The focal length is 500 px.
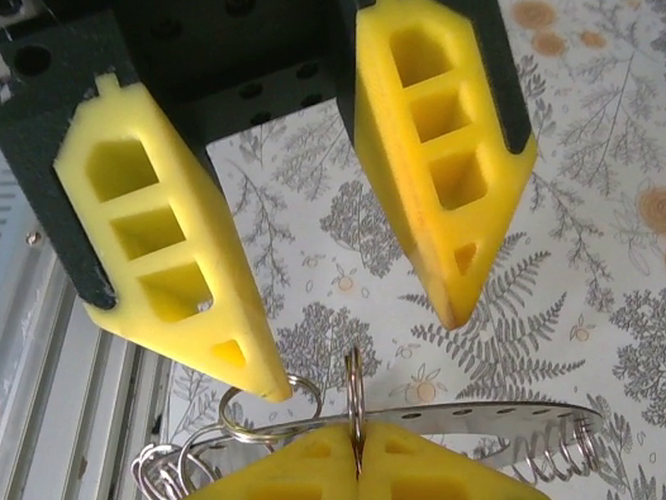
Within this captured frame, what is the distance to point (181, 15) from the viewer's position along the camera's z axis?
3.91 inches

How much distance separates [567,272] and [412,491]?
0.272 meters

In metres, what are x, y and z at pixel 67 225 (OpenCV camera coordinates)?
(-0.045, -0.004, 0.086)

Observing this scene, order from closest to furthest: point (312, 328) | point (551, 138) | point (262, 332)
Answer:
point (262, 332)
point (312, 328)
point (551, 138)

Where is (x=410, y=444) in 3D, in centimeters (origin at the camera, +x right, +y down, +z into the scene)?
(1.3, 3.2, 7.9)

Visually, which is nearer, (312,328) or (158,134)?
(158,134)

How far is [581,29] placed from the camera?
41.8 centimetres

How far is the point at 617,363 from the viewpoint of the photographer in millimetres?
275

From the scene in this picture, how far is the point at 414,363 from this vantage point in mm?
281

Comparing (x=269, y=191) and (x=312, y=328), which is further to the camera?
(x=269, y=191)

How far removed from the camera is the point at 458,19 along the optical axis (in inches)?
3.51

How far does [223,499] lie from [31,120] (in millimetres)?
68

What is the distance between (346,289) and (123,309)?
22.4cm

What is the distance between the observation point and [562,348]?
281 millimetres

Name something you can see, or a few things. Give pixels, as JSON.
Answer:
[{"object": "thin silver ring", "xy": [353, 394]}]

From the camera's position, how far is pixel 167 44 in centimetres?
10.5

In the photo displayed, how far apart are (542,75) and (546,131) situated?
6.1 cm

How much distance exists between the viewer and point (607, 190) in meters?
0.334
